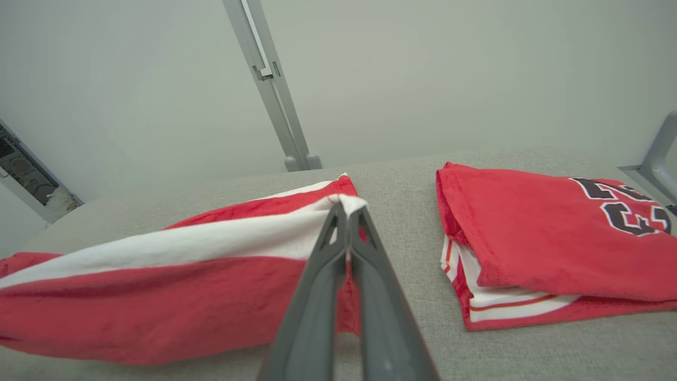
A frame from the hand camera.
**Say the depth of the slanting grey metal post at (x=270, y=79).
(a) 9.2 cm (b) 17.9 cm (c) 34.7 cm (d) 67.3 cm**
(d) 67.3 cm

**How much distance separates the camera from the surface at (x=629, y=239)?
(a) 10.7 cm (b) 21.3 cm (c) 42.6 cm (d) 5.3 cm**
(b) 21.3 cm

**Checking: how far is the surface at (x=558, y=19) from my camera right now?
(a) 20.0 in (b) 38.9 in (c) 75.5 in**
(a) 20.0 in

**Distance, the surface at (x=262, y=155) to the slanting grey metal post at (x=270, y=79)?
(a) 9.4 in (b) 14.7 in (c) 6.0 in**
(a) 9.4 in

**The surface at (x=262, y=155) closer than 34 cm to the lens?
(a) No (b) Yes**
(a) No

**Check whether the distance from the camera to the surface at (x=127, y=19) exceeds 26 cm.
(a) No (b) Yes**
(b) Yes

